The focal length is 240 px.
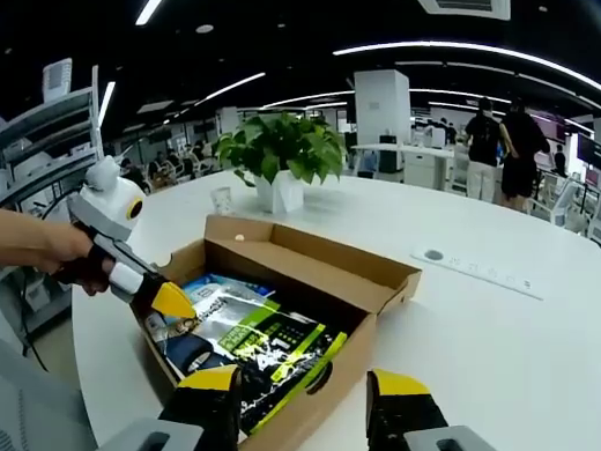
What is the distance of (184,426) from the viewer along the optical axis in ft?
0.158

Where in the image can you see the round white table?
(524, 339)

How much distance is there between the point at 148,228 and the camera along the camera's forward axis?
0.749 metres

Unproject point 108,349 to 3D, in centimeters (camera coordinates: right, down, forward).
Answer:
(-29.5, 17.6, 24.7)

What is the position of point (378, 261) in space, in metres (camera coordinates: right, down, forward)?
(0.115, 0.052, 0.344)

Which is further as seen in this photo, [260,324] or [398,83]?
[398,83]

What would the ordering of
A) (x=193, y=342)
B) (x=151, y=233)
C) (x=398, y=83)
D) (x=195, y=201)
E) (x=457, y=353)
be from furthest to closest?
(x=398, y=83) → (x=195, y=201) → (x=151, y=233) → (x=457, y=353) → (x=193, y=342)

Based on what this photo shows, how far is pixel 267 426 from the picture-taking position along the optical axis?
0.343ft

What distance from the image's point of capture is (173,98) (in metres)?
4.744

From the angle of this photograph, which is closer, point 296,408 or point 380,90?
point 296,408

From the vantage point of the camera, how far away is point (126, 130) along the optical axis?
4.764m

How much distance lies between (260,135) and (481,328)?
60.9 cm

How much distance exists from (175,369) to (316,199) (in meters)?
0.727

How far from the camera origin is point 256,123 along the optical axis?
1.900ft

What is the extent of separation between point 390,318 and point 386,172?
165.52 inches

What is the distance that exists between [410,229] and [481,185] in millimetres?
2373

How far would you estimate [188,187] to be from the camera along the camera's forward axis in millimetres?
1378

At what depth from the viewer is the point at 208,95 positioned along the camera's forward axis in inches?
204.66
